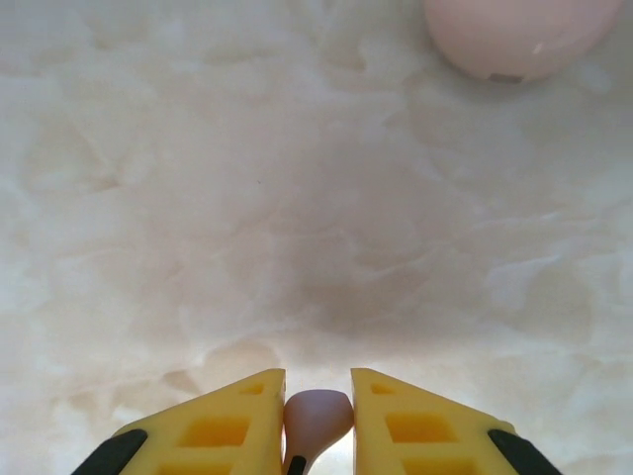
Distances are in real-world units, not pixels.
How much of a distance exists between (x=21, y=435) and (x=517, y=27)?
202 millimetres

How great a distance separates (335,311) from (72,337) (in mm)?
91

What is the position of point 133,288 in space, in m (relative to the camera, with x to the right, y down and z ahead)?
(-0.061, 0.016, 0.129)

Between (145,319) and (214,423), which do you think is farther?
(145,319)

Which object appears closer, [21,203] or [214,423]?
[214,423]

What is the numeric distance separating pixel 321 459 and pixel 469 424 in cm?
7.8

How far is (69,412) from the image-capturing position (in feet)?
0.442

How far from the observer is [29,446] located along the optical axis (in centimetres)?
13.7

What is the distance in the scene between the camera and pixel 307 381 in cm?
12.6

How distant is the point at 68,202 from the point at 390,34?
0.382 ft

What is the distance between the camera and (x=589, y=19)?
93 millimetres

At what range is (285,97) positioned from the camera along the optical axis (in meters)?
0.119

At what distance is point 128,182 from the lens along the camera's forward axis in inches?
4.97

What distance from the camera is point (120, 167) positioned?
0.414 ft

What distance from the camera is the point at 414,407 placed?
2.83 inches

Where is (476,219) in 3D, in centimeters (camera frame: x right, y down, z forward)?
(4.8, -0.7, 11.7)

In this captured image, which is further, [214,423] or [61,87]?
[61,87]
